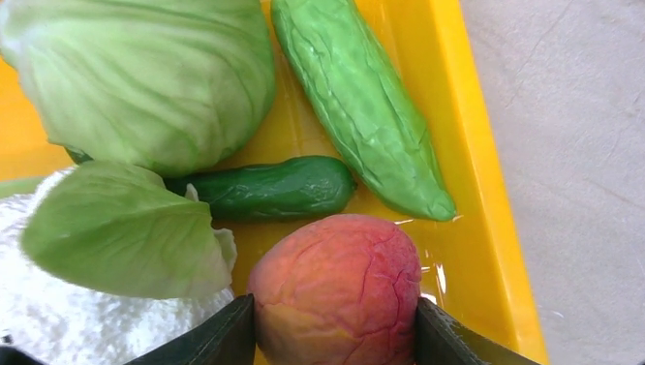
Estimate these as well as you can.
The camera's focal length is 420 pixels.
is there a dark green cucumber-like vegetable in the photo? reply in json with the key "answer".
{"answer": "yes"}

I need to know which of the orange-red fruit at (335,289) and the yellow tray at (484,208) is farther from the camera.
the yellow tray

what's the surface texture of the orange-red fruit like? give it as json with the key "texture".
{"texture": "wrinkled"}

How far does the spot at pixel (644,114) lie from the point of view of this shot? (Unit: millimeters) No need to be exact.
~215 mm

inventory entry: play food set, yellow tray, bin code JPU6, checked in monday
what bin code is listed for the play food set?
the bin code listed is JPU6.

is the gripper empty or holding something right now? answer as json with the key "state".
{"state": "holding something"}

